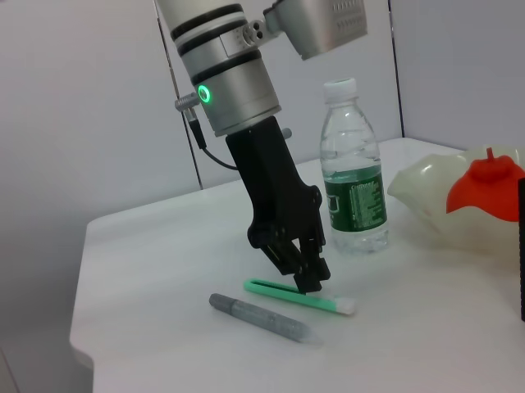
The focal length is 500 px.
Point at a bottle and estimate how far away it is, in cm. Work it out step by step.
Location: (353, 172)
Edges: (340, 80), (362, 253)
Size in pixels = sqrt((362 - 340)^2 + (253 - 80)^2) = 174 px
True size: about 17.6 cm
Distance = focal length * true size / size in pixels = 500 * 17.6 / 174 = 50.6 cm
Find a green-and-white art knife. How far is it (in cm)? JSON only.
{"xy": [297, 295], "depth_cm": 44.9}
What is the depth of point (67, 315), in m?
0.873
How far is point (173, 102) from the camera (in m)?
0.832
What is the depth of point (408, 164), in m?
0.790
